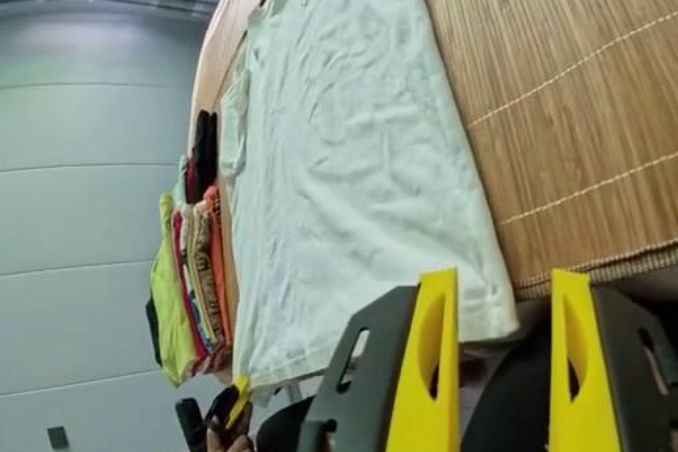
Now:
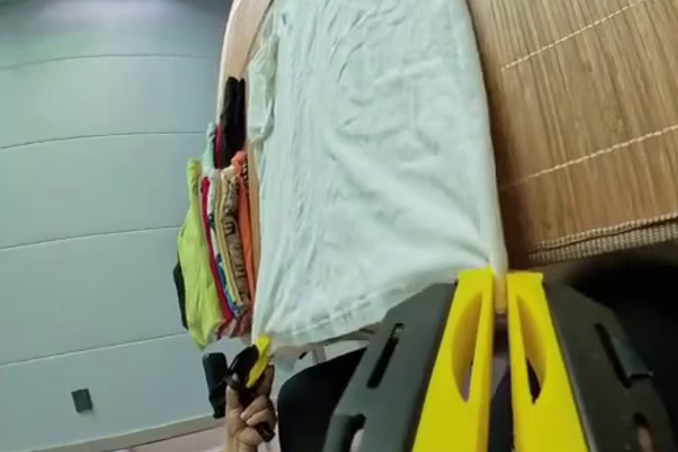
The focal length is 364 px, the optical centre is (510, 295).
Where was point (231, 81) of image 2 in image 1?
[203, 114]
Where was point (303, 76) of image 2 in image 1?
[276, 115]
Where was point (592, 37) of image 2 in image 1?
[552, 91]
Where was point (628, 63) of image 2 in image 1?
[584, 115]
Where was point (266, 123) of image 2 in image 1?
[239, 159]
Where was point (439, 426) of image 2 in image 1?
moved
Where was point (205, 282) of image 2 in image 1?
[178, 318]
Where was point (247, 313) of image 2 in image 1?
[221, 350]
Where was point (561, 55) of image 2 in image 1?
[527, 109]
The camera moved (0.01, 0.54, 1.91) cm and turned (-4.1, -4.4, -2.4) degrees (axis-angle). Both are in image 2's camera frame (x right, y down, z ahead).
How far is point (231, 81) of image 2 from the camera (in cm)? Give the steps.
In image 1: (203, 114)
Lens distortion: too large to triangulate
Depth ≈ 78.3 cm
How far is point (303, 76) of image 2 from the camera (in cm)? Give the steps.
In image 1: (276, 115)
Lens distortion: too large to triangulate
Depth ≈ 45.2 cm
